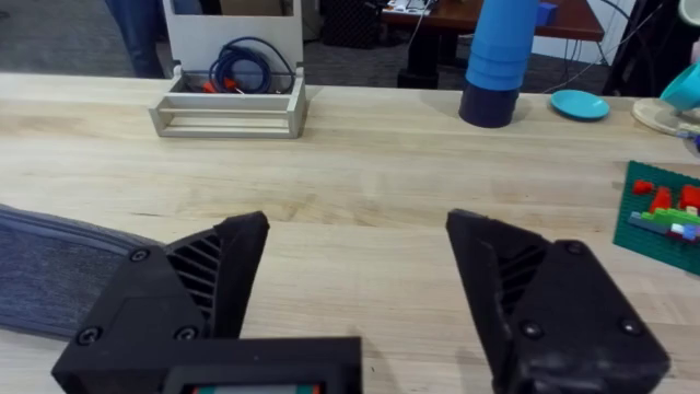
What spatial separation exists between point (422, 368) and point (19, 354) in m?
0.299

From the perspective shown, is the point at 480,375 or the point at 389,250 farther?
the point at 389,250

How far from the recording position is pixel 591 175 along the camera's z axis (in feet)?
1.537

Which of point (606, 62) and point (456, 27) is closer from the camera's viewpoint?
point (456, 27)

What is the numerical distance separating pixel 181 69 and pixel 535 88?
244.8 centimetres

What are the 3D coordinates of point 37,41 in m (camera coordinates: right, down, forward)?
(-2.514, -1.193, 3.166)

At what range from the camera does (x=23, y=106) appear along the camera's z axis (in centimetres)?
58.1

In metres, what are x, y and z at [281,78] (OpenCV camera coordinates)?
(-0.103, -0.160, 0.565)

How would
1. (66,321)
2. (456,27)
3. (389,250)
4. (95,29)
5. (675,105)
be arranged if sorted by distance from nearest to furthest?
(66,321)
(389,250)
(675,105)
(456,27)
(95,29)

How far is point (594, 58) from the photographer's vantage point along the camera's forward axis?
271.0 cm

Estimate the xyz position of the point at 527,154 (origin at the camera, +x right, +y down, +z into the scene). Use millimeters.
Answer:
(216, -45, 499)

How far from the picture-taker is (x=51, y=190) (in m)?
0.439

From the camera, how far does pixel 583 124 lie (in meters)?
0.561

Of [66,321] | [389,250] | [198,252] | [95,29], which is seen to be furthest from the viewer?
[95,29]

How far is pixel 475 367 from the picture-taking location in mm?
291

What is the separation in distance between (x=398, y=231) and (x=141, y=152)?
0.335 metres

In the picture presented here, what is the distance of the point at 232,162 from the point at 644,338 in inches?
17.47

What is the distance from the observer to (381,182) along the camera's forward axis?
45.5cm

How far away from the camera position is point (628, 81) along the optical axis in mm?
2169

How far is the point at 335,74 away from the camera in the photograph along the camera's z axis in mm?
2738

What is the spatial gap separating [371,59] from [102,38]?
86.16 inches

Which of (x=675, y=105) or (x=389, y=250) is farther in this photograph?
(x=675, y=105)

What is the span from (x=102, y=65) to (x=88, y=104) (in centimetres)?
274.7
